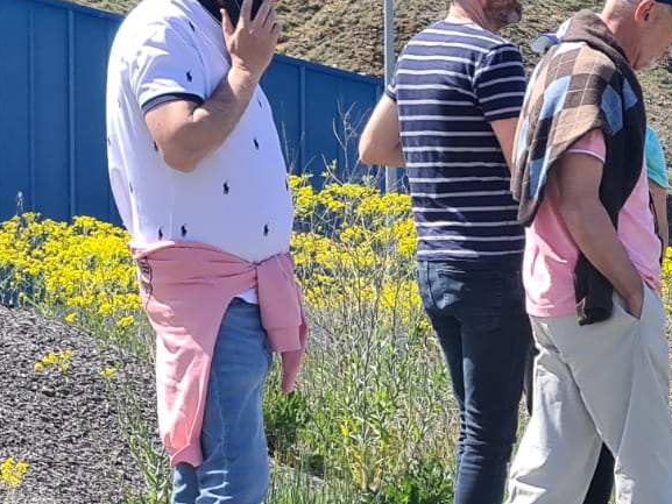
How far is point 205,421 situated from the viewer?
3840 millimetres

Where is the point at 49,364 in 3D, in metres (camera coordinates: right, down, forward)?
(-1.19, 0.47, 7.30)

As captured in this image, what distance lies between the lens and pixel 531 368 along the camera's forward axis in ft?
17.4

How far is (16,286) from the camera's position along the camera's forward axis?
34.6 feet

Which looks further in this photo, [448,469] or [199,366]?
[448,469]

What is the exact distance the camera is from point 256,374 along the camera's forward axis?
389cm

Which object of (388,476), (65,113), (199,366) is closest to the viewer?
(199,366)

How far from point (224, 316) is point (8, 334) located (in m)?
3.99

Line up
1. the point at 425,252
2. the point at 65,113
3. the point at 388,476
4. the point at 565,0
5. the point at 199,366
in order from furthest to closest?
the point at 565,0 > the point at 65,113 > the point at 388,476 > the point at 425,252 > the point at 199,366

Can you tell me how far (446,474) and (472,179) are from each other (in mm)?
2012

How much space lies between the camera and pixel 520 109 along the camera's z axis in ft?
15.2

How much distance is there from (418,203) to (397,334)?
218 centimetres

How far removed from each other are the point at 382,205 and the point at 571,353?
287 cm

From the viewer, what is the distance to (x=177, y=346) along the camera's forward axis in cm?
384

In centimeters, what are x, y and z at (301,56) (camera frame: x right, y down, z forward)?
(-60, -337, 3051)

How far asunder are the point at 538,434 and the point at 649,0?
3.69ft

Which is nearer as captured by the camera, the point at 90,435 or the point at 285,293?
the point at 285,293

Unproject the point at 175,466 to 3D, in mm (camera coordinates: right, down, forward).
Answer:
(-357, 477, 3930)

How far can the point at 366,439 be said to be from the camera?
641cm

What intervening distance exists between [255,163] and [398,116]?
102 centimetres

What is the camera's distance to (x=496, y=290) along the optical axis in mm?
4590

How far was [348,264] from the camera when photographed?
275 inches

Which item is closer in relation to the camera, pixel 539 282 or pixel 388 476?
pixel 539 282
